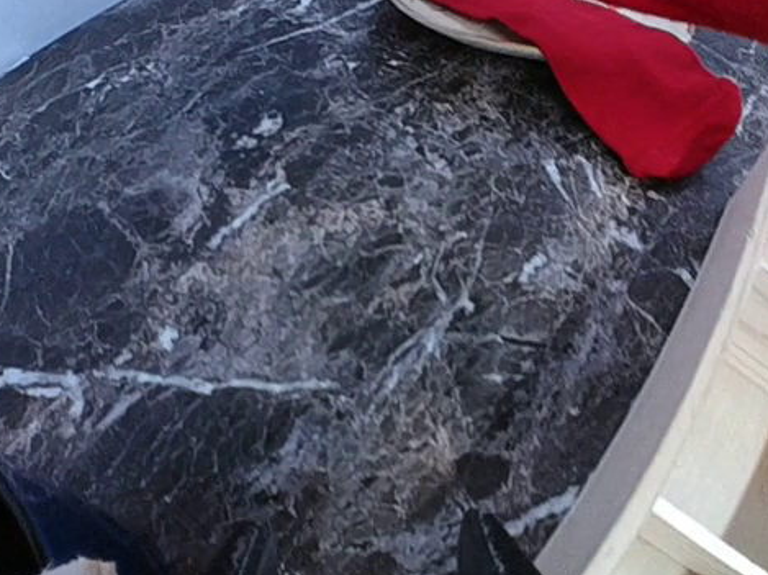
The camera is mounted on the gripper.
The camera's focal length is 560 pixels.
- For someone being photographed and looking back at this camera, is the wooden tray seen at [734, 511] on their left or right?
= left
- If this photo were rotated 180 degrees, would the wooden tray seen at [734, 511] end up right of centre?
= no
